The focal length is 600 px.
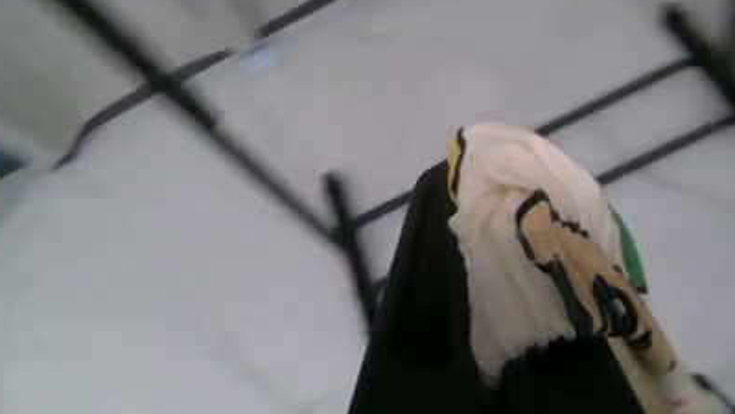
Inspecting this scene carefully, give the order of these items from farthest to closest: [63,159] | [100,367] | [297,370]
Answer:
[63,159] > [100,367] > [297,370]

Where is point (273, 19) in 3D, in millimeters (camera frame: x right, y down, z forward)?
(-229, -465, 1490)

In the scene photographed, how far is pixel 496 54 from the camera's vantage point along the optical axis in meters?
1.226

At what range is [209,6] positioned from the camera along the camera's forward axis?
4.585 ft

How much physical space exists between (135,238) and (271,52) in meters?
0.545

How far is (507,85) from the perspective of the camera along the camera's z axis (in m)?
1.181

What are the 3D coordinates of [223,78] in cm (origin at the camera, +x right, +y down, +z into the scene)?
(-35.3, -32.1, 151.1)

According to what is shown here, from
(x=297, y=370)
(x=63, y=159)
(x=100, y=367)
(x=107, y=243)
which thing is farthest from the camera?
(x=63, y=159)

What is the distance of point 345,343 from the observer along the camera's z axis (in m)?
1.064

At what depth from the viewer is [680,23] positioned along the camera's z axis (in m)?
1.051

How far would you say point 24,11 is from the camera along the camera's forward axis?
1.351 metres

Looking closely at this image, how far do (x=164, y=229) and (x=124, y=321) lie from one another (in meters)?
0.210

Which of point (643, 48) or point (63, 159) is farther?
point (63, 159)

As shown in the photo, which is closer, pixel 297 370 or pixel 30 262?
pixel 297 370

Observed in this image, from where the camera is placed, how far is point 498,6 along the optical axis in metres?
1.279

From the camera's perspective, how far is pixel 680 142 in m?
0.979

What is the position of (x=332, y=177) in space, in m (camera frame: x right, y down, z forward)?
(-0.067, -0.058, 1.199)

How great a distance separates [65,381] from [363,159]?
0.762 meters

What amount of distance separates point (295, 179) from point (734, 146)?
32.70 inches

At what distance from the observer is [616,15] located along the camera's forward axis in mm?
1153

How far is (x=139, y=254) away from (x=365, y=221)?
1.768 feet

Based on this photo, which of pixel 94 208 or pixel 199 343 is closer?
pixel 199 343

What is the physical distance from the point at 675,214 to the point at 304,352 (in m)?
0.674
